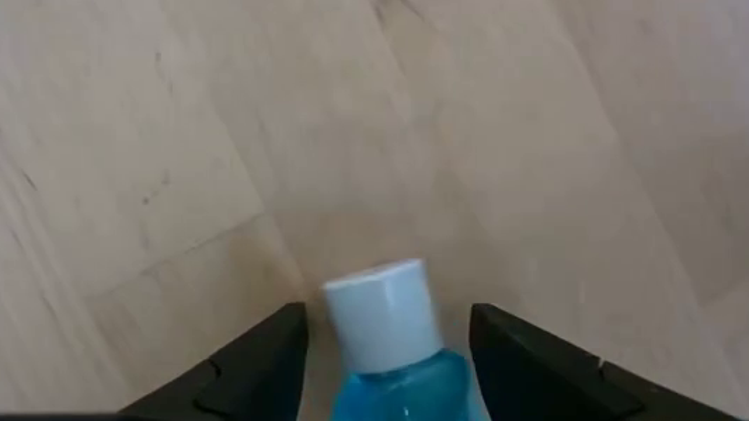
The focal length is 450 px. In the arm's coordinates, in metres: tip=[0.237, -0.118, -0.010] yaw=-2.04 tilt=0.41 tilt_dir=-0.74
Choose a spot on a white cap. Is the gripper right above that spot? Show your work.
White cap: pixel (379, 298)
Where the gripper would land: (386, 319)
Gap right in the image: about -0.004 m
Gap up in the image: about 0.006 m
Image right, in the arm's axes = (cos(yaw), sin(yaw)) = (cos(-2.04), sin(-2.04)) = (-0.452, -0.892)
Image up, in the arm's axes = (-sin(yaw), cos(yaw)) = (0.892, -0.452)
Move = gap right * image right + gap up * image up = -0.004 * (-0.452, -0.892) + 0.006 * (0.892, -0.452) = (0.007, 0.001) m
New position = tip + move = (0.237, -0.118) + (0.007, 0.001) = (0.244, -0.117) m
Length of the move = sqrt(0.007^2 + 0.001^2) = 0.007 m
Lined up (within 0.02 m)? 0.007 < 0.02, so yes
